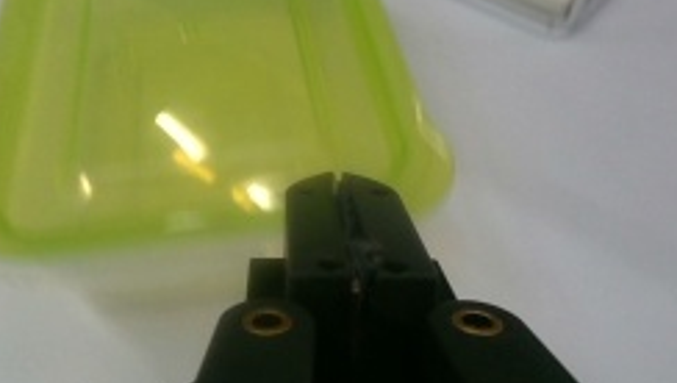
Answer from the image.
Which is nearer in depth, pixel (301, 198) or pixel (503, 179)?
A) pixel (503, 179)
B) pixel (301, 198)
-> B) pixel (301, 198)
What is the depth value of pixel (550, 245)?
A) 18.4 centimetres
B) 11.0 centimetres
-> A) 18.4 centimetres
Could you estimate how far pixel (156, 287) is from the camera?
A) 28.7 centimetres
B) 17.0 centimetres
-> B) 17.0 centimetres
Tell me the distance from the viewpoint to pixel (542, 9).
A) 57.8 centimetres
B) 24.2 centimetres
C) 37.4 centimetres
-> B) 24.2 centimetres
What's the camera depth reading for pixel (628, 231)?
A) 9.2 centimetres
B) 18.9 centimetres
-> B) 18.9 centimetres
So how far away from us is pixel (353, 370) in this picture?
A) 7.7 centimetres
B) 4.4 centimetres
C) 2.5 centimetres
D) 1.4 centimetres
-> A) 7.7 centimetres
